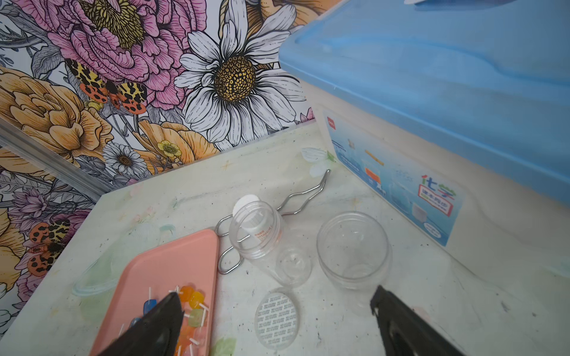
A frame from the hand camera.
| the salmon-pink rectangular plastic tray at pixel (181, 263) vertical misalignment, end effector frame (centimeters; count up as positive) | -19 |
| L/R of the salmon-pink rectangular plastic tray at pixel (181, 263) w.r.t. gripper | left |
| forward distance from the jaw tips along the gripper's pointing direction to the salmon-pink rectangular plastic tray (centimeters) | 20 |
